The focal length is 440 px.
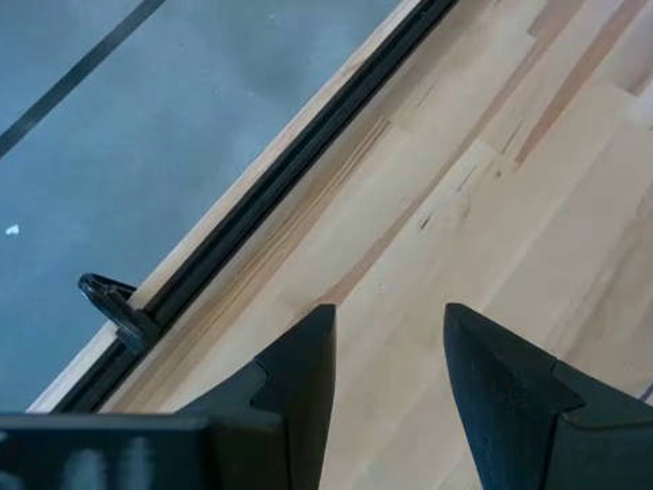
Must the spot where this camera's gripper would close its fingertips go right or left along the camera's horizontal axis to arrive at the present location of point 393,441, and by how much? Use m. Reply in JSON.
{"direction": "right", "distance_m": 0.031}

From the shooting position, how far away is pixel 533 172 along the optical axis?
0.352 meters

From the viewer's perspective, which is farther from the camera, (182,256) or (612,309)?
(182,256)

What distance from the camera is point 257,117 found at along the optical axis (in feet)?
4.890

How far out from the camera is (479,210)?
1.149 feet

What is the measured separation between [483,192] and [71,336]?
138.4cm

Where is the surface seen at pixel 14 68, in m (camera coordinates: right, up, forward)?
(-1.181, 0.668, 1.741)

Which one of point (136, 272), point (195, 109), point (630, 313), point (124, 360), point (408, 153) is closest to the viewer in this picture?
point (630, 313)

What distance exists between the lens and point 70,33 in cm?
175.2

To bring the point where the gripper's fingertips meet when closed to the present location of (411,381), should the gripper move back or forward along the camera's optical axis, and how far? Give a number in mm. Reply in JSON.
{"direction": "forward", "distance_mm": 212}

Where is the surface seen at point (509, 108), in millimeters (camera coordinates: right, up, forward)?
(159, 119, 373)

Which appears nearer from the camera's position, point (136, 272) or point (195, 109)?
point (136, 272)

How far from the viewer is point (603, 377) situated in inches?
11.73

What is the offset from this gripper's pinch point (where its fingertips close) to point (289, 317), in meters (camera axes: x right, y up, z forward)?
(-0.046, -0.037, 0.241)

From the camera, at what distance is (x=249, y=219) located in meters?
0.370

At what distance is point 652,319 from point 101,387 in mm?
416

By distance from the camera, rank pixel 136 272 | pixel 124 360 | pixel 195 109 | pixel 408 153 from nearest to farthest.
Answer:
pixel 124 360
pixel 408 153
pixel 136 272
pixel 195 109

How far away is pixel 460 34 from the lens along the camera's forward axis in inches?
15.87

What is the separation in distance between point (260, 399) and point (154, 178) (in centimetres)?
154.3

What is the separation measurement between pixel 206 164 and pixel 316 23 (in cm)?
64.0

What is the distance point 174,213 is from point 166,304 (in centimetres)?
114.4

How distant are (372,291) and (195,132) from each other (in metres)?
1.325

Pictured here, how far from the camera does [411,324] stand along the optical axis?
0.332 meters

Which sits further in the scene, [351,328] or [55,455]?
[351,328]

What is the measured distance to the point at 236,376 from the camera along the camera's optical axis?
0.228 feet

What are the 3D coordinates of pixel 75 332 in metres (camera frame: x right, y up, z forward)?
(-0.753, -0.264, 1.365)

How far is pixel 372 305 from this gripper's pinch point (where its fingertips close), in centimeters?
23.5
